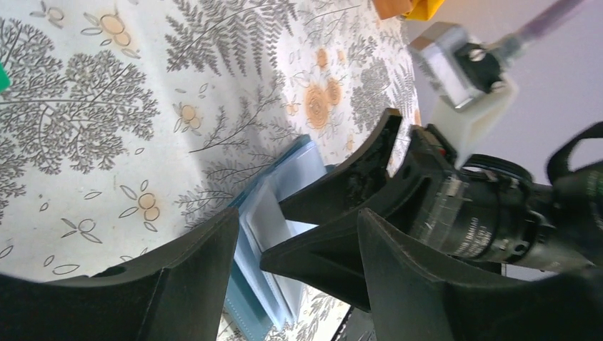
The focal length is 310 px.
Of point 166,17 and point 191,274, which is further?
point 166,17

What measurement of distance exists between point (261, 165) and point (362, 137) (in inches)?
7.71

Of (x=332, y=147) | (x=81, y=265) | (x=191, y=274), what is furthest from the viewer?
(x=332, y=147)

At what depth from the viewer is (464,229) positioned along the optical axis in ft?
0.58

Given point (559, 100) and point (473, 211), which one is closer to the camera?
point (473, 211)

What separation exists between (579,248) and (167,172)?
231mm

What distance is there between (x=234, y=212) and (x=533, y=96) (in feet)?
2.09

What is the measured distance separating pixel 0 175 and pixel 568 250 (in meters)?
0.28

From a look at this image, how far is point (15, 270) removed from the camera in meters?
0.13

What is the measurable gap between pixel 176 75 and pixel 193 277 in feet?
0.47

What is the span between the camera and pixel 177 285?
77 millimetres

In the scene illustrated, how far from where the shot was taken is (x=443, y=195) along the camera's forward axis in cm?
14.7

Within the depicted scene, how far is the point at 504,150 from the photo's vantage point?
0.62 metres

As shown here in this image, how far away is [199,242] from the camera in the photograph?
97mm

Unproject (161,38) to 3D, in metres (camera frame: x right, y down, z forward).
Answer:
(-0.083, -0.079, 0.183)

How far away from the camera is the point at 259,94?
0.820 feet

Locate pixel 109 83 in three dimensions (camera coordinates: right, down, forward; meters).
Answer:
(-0.099, -0.045, 0.159)

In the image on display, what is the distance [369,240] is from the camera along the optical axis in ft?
0.41

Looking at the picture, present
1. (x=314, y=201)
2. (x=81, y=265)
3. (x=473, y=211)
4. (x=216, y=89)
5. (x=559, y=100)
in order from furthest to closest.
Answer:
(x=559, y=100) → (x=314, y=201) → (x=216, y=89) → (x=473, y=211) → (x=81, y=265)

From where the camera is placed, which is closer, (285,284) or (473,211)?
(473,211)

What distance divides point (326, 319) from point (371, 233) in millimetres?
240

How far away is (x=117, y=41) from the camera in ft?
0.54

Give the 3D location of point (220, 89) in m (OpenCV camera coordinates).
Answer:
(-0.057, -0.057, 0.218)
